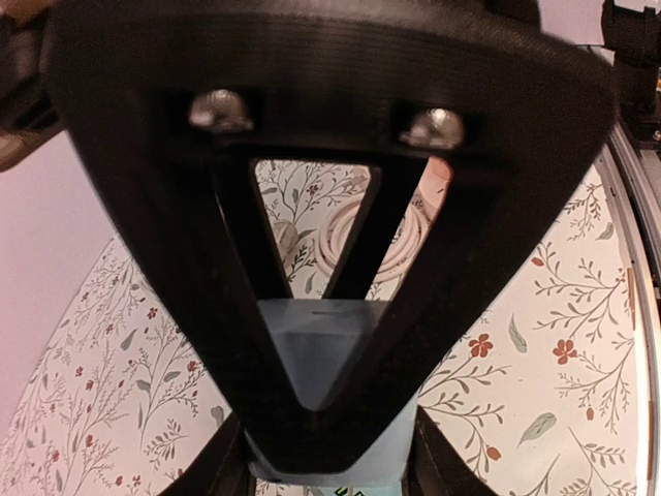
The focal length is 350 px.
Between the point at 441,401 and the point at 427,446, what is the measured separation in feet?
0.55

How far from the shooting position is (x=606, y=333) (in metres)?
0.19

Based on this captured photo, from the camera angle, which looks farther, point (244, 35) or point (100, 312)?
point (100, 312)

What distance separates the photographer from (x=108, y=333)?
38.4 centimetres

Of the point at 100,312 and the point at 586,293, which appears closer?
the point at 586,293

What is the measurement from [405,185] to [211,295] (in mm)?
63

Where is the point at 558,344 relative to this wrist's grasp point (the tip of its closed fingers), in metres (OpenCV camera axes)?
(0.162, 0.019, 0.112)

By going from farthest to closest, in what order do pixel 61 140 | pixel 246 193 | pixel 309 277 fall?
pixel 61 140 > pixel 309 277 > pixel 246 193

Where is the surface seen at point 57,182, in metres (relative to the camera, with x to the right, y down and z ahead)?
(-0.435, -0.097, 0.447)

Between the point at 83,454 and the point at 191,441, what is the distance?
0.17 meters

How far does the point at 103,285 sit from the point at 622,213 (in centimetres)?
65.9

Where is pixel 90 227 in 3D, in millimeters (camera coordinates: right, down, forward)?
(-403, -25, 506)

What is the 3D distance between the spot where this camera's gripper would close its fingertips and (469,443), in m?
0.15

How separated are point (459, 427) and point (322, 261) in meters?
0.19

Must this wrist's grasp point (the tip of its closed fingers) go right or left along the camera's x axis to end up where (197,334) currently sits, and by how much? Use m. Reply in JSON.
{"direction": "left", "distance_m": 0.018}

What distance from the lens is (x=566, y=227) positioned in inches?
10.21

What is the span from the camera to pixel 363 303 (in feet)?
0.28

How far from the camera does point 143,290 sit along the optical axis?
41.2 cm

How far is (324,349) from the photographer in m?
0.07

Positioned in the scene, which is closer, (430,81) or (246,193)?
(430,81)

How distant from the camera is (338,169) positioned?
425 mm

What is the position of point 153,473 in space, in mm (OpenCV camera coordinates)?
(-155, 206, 241)

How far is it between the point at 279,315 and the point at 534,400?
0.670 ft

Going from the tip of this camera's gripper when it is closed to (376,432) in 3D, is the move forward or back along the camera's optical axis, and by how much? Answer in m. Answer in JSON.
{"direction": "back", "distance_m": 0.037}

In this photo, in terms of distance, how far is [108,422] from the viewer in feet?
0.96

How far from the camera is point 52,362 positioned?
390mm

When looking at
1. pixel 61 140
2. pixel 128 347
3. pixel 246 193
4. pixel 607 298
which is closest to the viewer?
pixel 246 193
